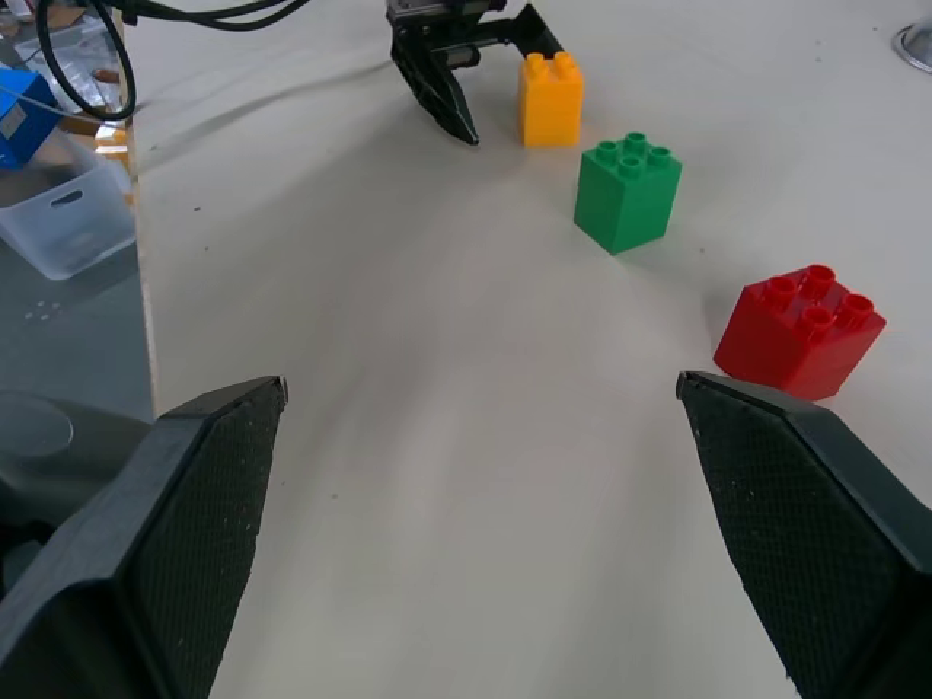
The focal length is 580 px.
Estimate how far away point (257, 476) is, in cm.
8.9
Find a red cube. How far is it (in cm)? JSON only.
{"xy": [800, 331], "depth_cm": 18.2}
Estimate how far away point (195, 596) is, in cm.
6.6
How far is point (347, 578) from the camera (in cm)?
17.0
